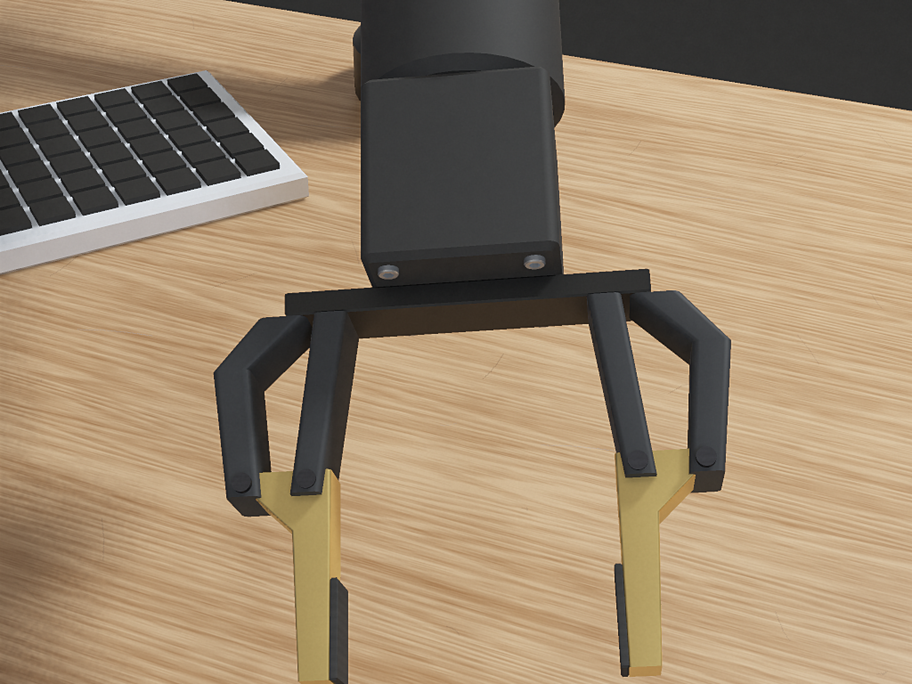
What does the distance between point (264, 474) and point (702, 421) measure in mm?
100

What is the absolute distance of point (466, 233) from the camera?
32.8 centimetres

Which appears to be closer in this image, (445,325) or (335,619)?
(335,619)

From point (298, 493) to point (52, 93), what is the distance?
494 millimetres

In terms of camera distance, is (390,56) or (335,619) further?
(390,56)

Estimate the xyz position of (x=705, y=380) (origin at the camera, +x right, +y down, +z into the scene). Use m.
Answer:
(0.056, 0.009, 0.325)

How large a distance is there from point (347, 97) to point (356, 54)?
3.1 cm

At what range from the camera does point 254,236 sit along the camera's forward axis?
636 millimetres

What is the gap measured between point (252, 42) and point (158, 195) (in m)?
0.205

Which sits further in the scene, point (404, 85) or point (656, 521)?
point (404, 85)

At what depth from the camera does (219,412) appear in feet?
1.099

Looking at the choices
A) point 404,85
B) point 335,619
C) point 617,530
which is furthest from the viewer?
point 617,530

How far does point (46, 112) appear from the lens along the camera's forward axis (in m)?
0.699

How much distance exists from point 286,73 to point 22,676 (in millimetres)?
429

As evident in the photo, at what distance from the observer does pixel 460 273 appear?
1.105 feet

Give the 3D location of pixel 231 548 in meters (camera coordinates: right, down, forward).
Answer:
(-0.074, 0.068, 0.472)

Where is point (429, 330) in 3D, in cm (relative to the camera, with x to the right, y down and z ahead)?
(-0.6, -0.3, 35.3)

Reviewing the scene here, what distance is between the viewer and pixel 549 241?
32.5 cm

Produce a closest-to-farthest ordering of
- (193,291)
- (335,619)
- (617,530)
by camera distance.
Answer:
(335,619) < (617,530) < (193,291)

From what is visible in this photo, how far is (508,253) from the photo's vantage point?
1.073 ft

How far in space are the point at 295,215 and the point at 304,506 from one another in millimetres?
341

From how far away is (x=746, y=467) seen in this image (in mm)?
506

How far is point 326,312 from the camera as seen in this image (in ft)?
1.116
